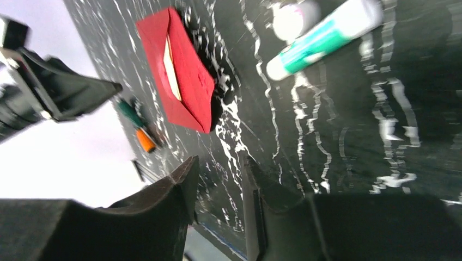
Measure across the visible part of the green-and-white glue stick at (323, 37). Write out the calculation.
Real span ≈ 1.8 cm
Endpoints: (316, 25), (331, 52)
Span in the image = √((331 - 316)² + (52 - 25)²) = 31 px
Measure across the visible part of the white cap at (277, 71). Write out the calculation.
Real span ≈ 1.7 cm
Endpoints: (270, 60), (282, 79)
Span in the image = √((282 - 270)² + (79 - 60)²) = 22 px
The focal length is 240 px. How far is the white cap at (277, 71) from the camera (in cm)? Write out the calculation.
Depth = focal length · real span / span in the image = 240 · 1.7 / 22 = 18.5 cm
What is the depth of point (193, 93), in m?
0.318
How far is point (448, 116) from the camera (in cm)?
12.4
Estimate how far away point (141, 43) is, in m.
0.369
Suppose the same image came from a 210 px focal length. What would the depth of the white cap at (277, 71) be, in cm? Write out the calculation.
Depth = focal length · real span / span in the image = 210 · 1.7 / 22 = 16.2 cm
